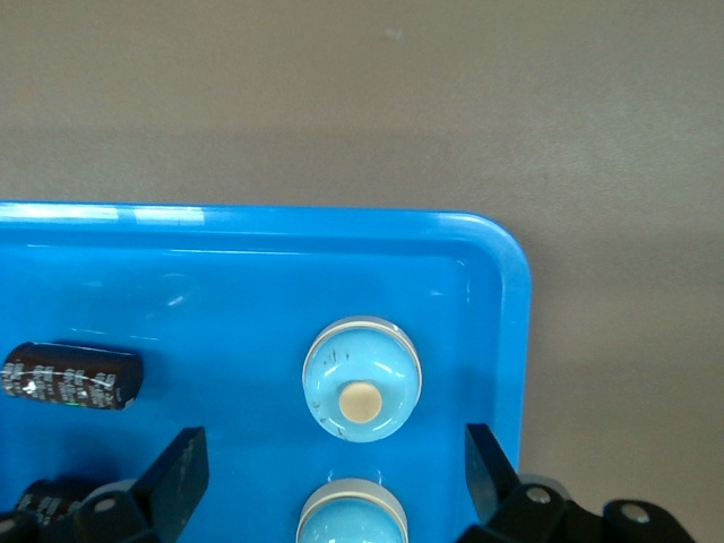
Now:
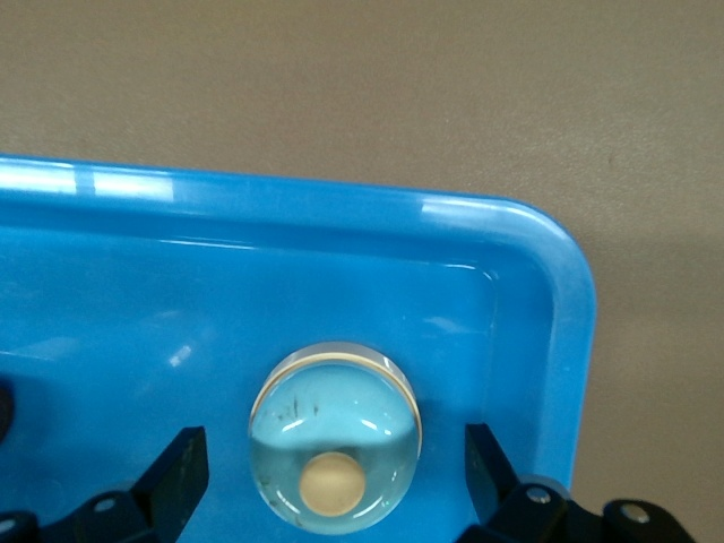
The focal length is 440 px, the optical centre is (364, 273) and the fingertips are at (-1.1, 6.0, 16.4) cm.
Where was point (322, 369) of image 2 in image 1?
[351, 332]
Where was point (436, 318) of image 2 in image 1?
[426, 294]
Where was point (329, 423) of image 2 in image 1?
[357, 365]
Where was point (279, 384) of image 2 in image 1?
[323, 342]
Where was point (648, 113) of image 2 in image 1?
[571, 142]
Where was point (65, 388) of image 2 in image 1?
[173, 355]
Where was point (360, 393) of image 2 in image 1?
[377, 346]
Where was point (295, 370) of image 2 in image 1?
[333, 333]
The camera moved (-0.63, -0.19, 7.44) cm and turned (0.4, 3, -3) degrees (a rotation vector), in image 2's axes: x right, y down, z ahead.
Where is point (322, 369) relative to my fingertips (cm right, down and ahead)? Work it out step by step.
Match in image 1: (351, 332)
Lens distortion: small
Corrected for the turn = (351, 332) rotated by (-0.4, -3, 3) degrees = (325, 334)
Shift in y = 334 − 369 = -35 px
Pixels from centre = 334 − 273 = 61 px
Depth = (focal length × move down − pixels from centre × move ahead) ÷ shift = (440 × (-0.19) − 61 × 7.44) ÷ (-35) = (-83.6 − 453.84) ÷ (-35) = -537.44 ÷ (-35) = 15.4 cm
Right of the camera = (x − centre x) × depth ÷ focal length = (322 − 364) × 15.4 ÷ 440 = -1.5 cm
Down from the camera = (y − centre y) × depth ÷ focal length = (369 − 273) × 15.4 ÷ 440 = 3.4 cm
From the fingertips = (right, down, depth) − fingertips = (-1.5, 3.4, 15.4) − (-1.1, 6.0, 16.4) = (-0.4, -2.6, -1.0) cm
If I closed now, would that point be between the fingertips? no
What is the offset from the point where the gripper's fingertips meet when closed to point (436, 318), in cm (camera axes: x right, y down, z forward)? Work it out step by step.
Match in image 1: (426, 294)
Lens distortion: small
Corrected for the turn = (426, 294) rotated by (-0.4, -3, 3) degrees = (401, 300)
Shift in x = 401 − 436 = -35 px
Pixels from centre = 401 − 364 = 37 px
Depth = (focal length × move right − pixels from centre × move ahead) ÷ shift = (440 × (-0.63) − 37 × 7.44) ÷ (-35) = (-277.2 − 275.28) ÷ (-35) = -552.48 ÷ (-35) = 15.8 cm
Right of the camera = (x − centre x) × depth ÷ focal length = (436 − 364) × 15.8 ÷ 440 = 2.6 cm
Down from the camera = (y − centre y) × depth ÷ focal length = (318 − 273) × 15.8 ÷ 440 = 1.6 cm
From the fingertips = (right, down, depth) − fingertips = (2.6, 1.6, 15.8) − (-1.1, 6.0, 16.4) = (3.7, -4.4, -0.6) cm
If I closed now, would that point be between the fingertips? no
